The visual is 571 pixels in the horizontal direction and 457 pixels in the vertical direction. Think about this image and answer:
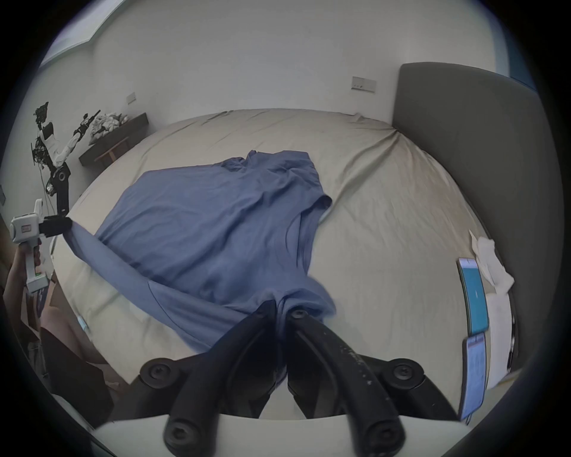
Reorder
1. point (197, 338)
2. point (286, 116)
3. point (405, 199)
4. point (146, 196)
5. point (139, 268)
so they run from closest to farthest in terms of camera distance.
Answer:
1. point (197, 338)
2. point (139, 268)
3. point (405, 199)
4. point (146, 196)
5. point (286, 116)

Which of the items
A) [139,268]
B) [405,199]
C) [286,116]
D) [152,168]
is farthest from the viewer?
[286,116]

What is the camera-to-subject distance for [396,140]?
661mm

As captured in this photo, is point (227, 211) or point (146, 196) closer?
point (227, 211)

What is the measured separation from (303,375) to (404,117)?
1.272 meters

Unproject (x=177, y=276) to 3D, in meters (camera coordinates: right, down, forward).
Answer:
(-0.174, 0.076, 0.230)

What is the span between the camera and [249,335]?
0.066 m

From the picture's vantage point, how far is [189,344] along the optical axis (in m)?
0.168

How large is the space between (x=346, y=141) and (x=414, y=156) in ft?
1.045

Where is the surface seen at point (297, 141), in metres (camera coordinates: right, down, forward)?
(0.043, -0.325, 0.572)

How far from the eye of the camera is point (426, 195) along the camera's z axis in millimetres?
366

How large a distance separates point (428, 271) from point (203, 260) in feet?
1.296

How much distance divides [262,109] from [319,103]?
0.418m

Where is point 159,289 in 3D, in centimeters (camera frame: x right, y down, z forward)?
(-18.5, 8.9, 19.3)

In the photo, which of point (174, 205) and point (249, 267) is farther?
point (174, 205)

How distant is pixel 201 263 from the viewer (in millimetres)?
246

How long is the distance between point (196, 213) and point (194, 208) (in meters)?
0.025

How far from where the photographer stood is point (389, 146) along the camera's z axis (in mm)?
578

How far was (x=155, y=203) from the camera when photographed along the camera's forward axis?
36.7 centimetres

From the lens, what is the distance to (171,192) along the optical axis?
1.298 ft

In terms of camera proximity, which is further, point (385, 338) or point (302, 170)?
point (302, 170)

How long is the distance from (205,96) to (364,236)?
5.018ft

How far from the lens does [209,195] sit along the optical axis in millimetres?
373
